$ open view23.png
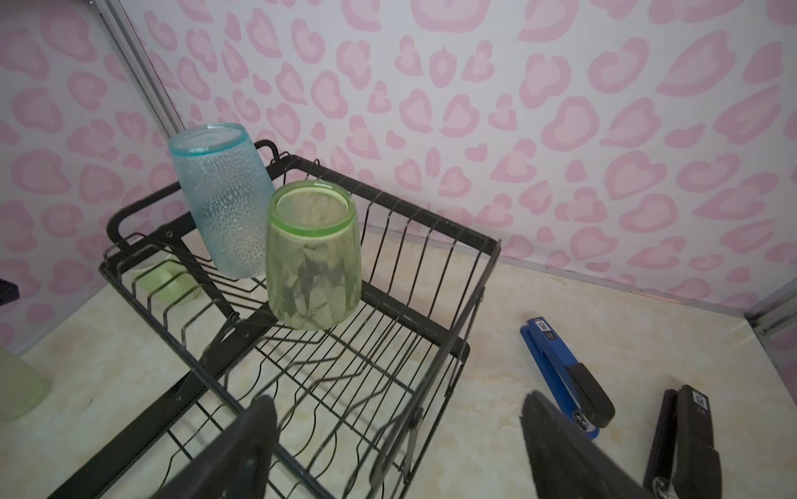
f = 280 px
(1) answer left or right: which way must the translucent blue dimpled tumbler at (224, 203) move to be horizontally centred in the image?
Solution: right
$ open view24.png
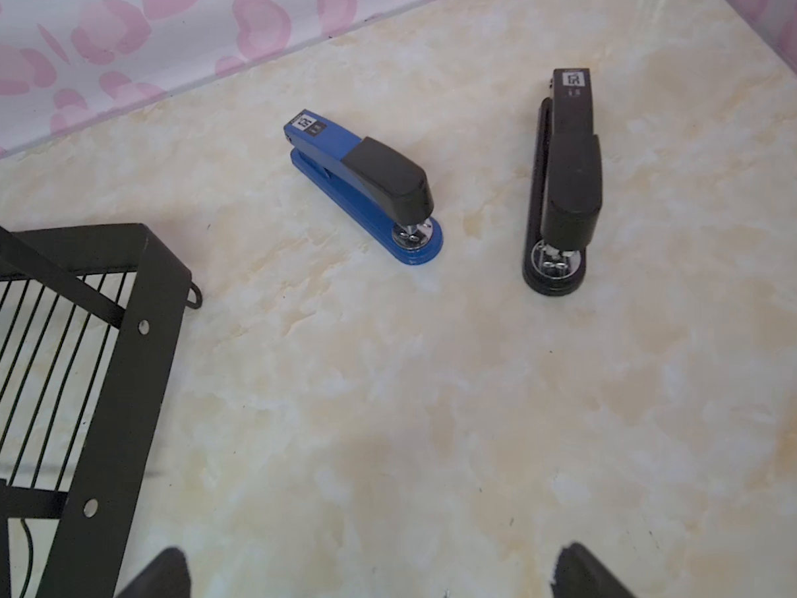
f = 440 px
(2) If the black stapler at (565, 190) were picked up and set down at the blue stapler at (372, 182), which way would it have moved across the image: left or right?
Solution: left
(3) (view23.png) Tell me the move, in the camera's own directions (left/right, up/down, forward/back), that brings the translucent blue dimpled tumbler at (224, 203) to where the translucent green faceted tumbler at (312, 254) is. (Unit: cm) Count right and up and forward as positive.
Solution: 8.3, -3.9, -3.7
